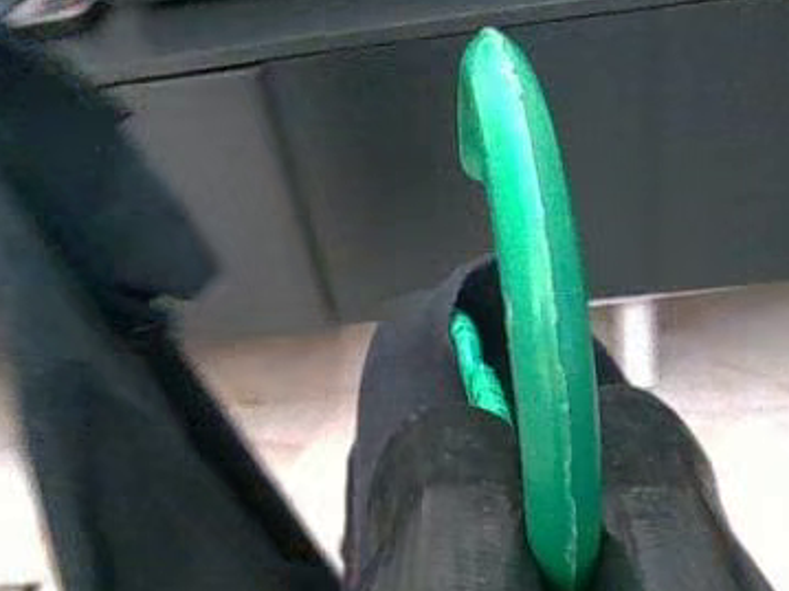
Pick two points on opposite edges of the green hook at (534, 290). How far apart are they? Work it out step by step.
Physical span ≈ 4.6 cm
Edge pixels: (488, 28), (586, 582)
Apparent span = √((586 - 488)² + (582 - 28)²) = 563 px
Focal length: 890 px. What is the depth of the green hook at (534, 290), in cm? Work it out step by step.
Depth = focal length × physical span / apparent span = 890 × 4.6 / 563 = 7.3 cm
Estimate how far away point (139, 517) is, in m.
0.329
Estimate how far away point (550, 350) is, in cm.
6.3
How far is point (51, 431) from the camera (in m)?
0.293
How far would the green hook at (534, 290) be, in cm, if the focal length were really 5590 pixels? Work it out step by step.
Depth = focal length × physical span / apparent span = 5590 × 4.6 / 563 = 45.7 cm
